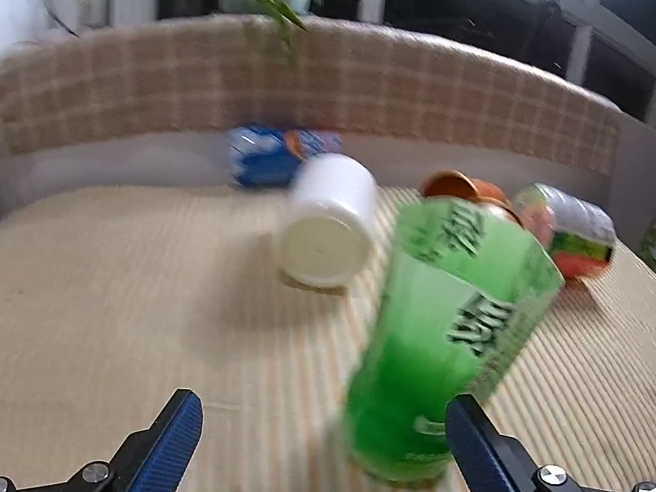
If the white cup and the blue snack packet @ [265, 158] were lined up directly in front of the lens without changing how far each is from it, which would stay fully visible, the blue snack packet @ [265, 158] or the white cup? the white cup
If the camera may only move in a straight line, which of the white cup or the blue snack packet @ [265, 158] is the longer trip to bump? the blue snack packet
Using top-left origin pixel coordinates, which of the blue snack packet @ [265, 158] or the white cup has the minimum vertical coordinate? the blue snack packet
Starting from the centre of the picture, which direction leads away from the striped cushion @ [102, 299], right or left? right
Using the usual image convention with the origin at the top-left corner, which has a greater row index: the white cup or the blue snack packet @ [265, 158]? the white cup
